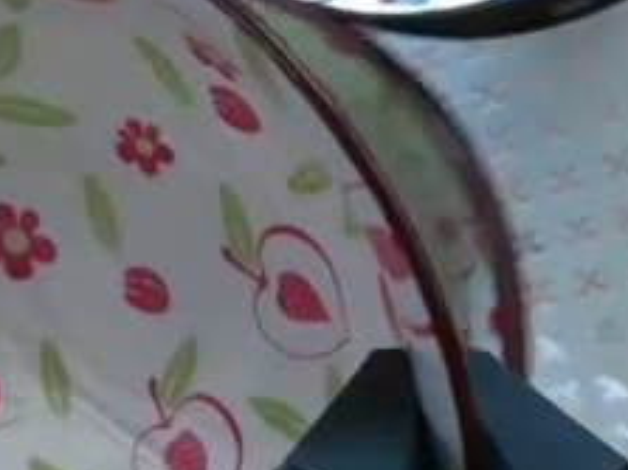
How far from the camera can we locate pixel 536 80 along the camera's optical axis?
19.7cm

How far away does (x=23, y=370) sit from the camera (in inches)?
6.04

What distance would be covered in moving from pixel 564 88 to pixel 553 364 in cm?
6.0

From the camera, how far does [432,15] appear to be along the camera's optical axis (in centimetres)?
12.8

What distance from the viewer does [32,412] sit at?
152mm

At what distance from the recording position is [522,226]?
200 millimetres

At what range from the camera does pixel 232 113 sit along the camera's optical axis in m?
0.121

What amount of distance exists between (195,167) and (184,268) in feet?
0.056

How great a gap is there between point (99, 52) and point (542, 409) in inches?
3.01

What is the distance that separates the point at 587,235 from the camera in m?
0.194

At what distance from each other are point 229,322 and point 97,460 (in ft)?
0.113

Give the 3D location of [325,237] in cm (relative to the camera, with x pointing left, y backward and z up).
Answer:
(-0.2, -12.0, 0.0)

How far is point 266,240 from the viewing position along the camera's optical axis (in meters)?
0.128

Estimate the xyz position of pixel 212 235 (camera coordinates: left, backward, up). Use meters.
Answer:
(0.015, -0.134, 0.000)

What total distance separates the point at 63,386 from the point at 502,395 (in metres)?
0.087

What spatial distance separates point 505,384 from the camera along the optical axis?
0.093 meters

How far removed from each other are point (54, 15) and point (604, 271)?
0.411ft

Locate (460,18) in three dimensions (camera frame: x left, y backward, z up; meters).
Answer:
(-0.021, -0.129, 0.031)
